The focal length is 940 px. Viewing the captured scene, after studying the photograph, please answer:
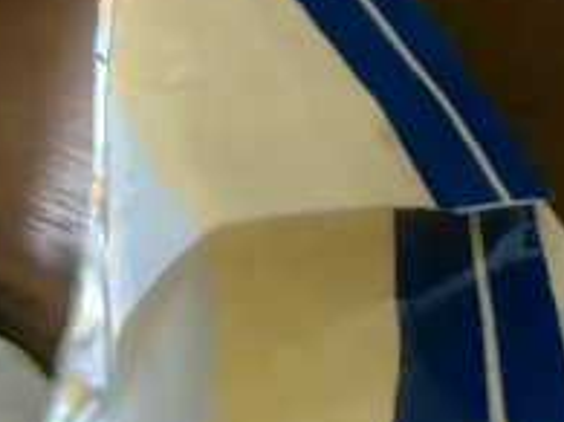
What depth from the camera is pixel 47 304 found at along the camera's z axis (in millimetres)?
176

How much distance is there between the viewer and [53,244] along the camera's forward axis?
172mm

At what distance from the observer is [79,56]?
15.8cm

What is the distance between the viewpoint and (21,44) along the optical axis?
16.5cm

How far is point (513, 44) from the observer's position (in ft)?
0.38
